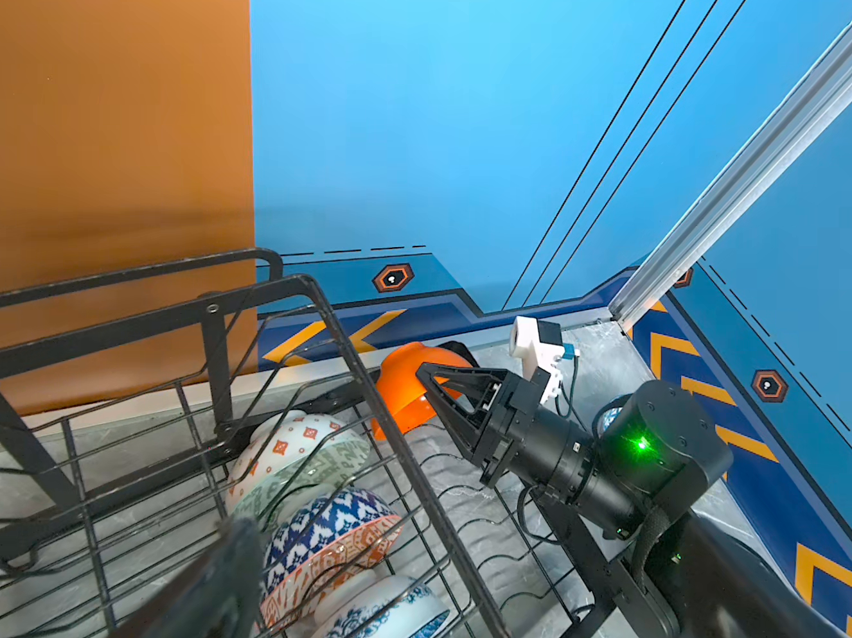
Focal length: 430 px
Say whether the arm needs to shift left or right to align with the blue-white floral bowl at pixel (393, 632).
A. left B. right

A

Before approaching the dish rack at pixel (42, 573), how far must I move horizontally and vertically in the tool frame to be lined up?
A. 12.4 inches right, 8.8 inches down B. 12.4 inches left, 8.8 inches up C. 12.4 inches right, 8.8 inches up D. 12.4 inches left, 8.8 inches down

D

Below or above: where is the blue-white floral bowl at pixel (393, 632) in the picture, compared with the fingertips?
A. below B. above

A

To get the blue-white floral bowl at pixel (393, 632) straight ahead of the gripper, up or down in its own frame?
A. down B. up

A

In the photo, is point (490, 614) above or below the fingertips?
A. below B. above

A

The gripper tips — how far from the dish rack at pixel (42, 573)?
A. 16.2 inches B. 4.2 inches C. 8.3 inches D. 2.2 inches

A

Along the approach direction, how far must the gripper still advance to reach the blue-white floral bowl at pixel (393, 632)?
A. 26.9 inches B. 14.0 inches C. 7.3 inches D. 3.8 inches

D

